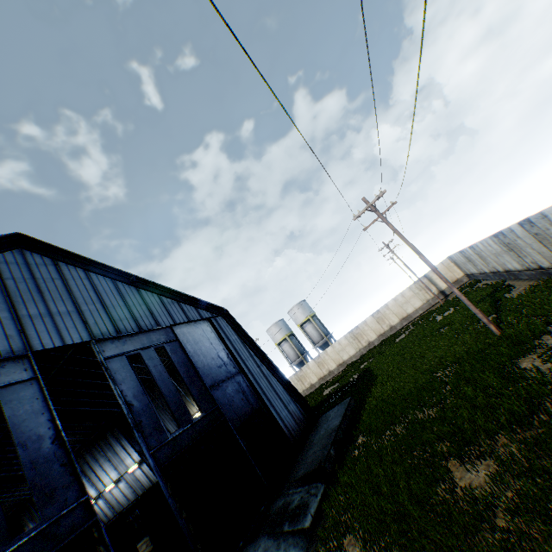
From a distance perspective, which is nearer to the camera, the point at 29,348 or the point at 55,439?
the point at 55,439

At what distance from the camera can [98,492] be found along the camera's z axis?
2958cm

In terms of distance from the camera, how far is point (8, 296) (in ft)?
37.2

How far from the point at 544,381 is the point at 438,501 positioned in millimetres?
4472

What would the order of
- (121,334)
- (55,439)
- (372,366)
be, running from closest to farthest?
(55,439) → (121,334) → (372,366)

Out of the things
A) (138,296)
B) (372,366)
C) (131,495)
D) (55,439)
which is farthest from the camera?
(131,495)

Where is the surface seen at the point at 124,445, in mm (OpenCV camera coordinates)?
(-15108, 16916, 27547)

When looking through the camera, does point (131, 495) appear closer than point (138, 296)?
No

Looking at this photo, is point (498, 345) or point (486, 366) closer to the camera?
point (486, 366)

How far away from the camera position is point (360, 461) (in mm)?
11734

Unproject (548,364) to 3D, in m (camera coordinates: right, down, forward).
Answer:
(9.12, 2.95, 9.22)

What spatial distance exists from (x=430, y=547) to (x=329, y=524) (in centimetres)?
462

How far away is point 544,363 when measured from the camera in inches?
365

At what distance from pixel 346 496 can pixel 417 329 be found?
787 inches

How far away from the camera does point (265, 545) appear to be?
10.3 metres

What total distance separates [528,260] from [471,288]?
12695 mm

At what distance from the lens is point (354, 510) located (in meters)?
8.66

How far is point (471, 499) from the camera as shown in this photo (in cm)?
652

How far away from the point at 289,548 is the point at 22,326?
13.0m

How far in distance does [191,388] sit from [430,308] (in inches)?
1262

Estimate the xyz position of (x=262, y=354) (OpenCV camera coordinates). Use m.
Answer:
(-1.06, 6.17, 21.83)

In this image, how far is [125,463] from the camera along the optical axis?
1099 inches

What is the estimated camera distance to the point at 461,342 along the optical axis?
1543 cm
